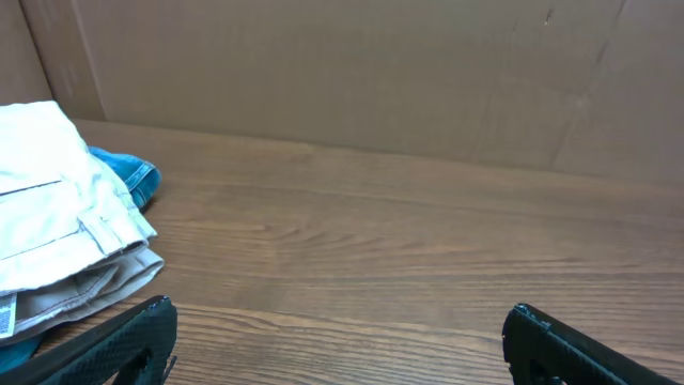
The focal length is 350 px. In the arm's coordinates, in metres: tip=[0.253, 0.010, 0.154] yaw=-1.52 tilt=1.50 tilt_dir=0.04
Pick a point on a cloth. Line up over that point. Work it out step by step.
Cloth: pixel (77, 257)
Going straight down, the gripper lands: below the picture
Gap right in the picture: about -0.174 m
Gap up in the picture: about 0.121 m
Picture right, in the arm's axes = (cos(yaw), sin(yaw)) = (cos(-1.52), sin(-1.52)) = (0.051, -0.999)
Picture up, in the arm's axes = (-sin(yaw), cos(yaw)) = (0.999, 0.051)
Move = gap right * picture right + gap up * picture up = -0.174 * (0.051, -0.999) + 0.121 * (0.999, 0.051) = (0.112, 0.180) m
New position = tip + move = (0.253, 0.010) + (0.112, 0.180) = (0.365, 0.190) m
Length of the move = sqrt(0.112^2 + 0.180^2) = 0.212 m
Lined up before the move (within 0.02 m)? 0.212 >= 0.02, so no
